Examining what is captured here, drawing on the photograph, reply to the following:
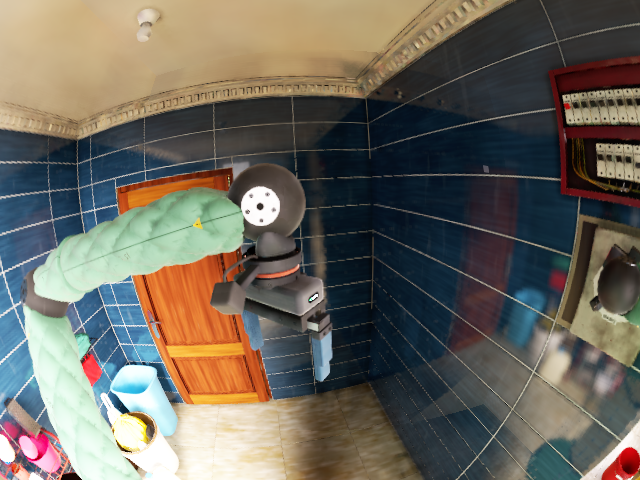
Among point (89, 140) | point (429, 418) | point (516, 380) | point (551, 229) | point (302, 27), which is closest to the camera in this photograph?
point (551, 229)

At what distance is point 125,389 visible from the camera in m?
1.343

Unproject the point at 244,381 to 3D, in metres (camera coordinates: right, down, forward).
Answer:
(-0.677, 1.268, 1.848)

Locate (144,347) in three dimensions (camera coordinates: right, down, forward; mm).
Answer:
(-1545, 947, 1598)

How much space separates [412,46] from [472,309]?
1216 millimetres

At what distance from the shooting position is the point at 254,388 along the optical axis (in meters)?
1.882

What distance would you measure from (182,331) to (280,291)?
1.870 metres

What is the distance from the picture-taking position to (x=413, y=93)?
1.012 m

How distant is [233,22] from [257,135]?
2.721 feet

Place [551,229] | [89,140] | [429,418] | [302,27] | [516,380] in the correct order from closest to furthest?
[551,229]
[516,380]
[302,27]
[429,418]
[89,140]

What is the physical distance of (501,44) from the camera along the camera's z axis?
0.445 m

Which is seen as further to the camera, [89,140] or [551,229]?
[89,140]

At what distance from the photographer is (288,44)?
921 millimetres

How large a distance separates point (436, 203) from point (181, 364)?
7.401ft

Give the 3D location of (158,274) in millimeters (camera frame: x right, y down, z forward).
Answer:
(-1191, 254, 1504)

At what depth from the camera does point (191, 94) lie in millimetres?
1253

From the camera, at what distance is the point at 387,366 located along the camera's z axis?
1.680m

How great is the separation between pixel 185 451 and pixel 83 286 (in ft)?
6.980

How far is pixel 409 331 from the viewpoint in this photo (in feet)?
4.419

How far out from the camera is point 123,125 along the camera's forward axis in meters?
1.215

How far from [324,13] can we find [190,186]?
4.217 feet
